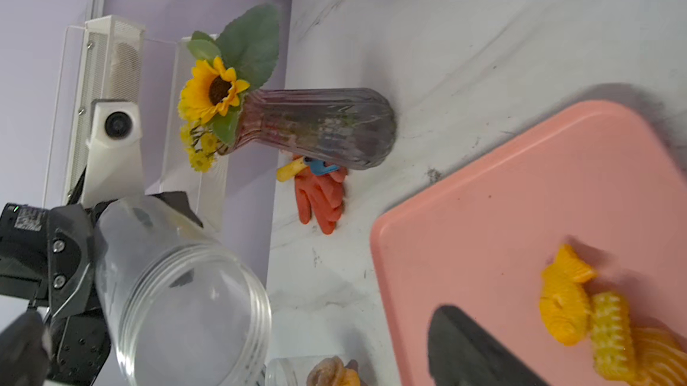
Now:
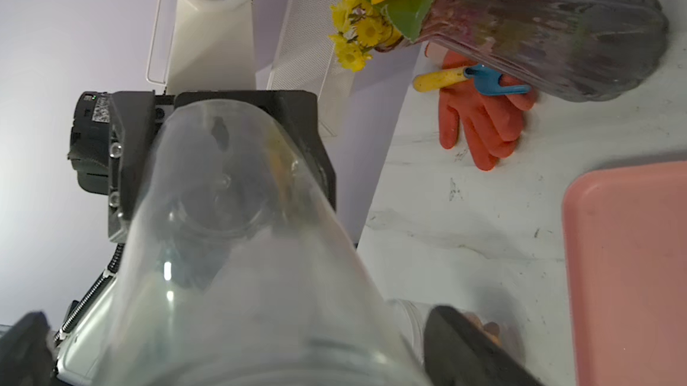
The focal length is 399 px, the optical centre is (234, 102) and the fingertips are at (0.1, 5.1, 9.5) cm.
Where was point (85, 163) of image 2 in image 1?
[3, 263]
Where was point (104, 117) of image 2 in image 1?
[25, 225]
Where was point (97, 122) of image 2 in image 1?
[19, 228]
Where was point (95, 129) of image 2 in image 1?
[16, 234]
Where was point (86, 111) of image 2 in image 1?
[10, 218]
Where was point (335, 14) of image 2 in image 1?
[182, 133]
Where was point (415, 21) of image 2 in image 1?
[229, 131]
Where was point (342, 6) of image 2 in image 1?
[186, 127]
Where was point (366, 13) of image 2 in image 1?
[204, 130]
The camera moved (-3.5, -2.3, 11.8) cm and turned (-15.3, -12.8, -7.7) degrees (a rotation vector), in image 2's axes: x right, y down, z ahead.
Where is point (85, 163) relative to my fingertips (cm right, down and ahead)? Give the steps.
In image 1: (3, 263)
Lens distortion: small, but non-square pixels can throw off triangulation
Depth by eye ≈ 27.3 cm
Right of the camera ≈ -10.2 cm
Down from the camera ≈ 3.9 cm
Offset = (right, down, depth) - fingertips = (-10.2, 3.9, 27.3) - (0.1, 5.1, 9.5) = (-10.3, -1.2, 17.8) cm
If I closed now, would that point be between the fingertips? no
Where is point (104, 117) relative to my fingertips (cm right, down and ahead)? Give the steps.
In image 1: (25, 225)
Lens distortion: small, but non-square pixels can throw off triangulation
Depth by eye ≈ 27.5 cm
Right of the camera = (x - centre x) × depth / focal length = (104 - 234) × 27.5 / 399 = -9.0 cm
Down from the camera = (y - centre y) × depth / focal length = (117 - 102) × 27.5 / 399 = 1.0 cm
Offset = (right, down, depth) - fingertips = (-9.0, 1.0, 27.5) - (0.1, 5.1, 9.5) = (-9.1, -4.1, 18.0) cm
If I closed now, would that point be between the fingertips? no
